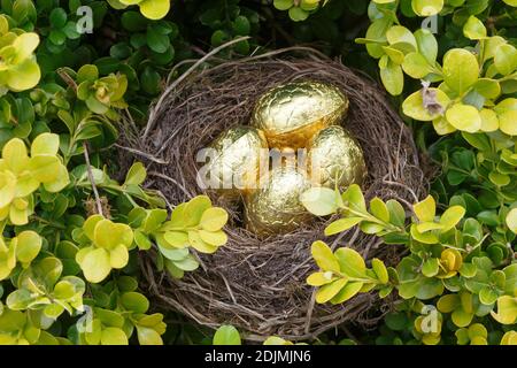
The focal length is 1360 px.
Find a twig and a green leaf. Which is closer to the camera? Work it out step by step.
Twig: at (183, 77), depth ≈ 58.6 cm
Green leaf: at (423, 109), depth ≈ 51.6 cm
Compare the depths: 51.6 < 58.6
Closer: green leaf
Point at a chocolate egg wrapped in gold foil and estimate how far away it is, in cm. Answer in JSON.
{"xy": [298, 112], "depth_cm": 59.4}
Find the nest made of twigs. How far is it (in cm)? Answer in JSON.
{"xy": [276, 260], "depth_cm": 56.7}
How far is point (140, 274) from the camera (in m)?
0.56
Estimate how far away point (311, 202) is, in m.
0.51
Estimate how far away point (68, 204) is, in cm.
52.7
